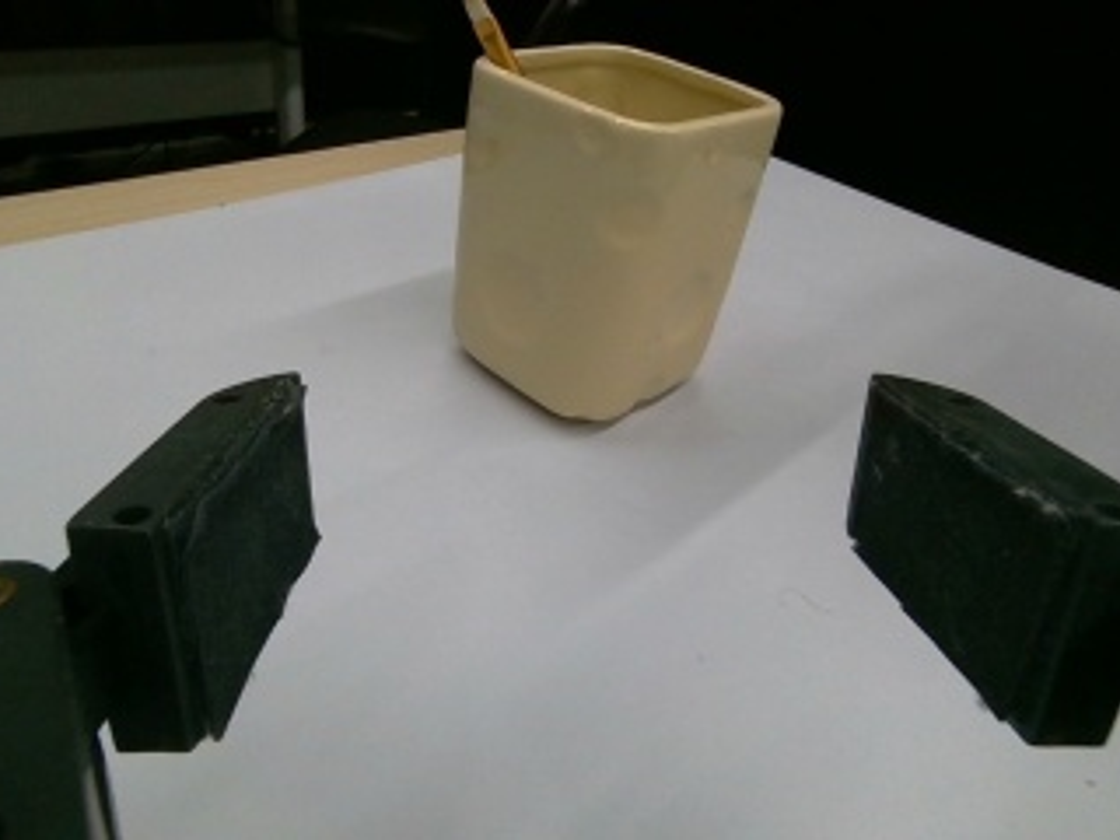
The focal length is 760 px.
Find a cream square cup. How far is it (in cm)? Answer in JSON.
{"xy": [614, 141], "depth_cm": 21.2}
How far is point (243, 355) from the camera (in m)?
0.289
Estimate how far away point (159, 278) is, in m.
0.324
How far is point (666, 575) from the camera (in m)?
0.229
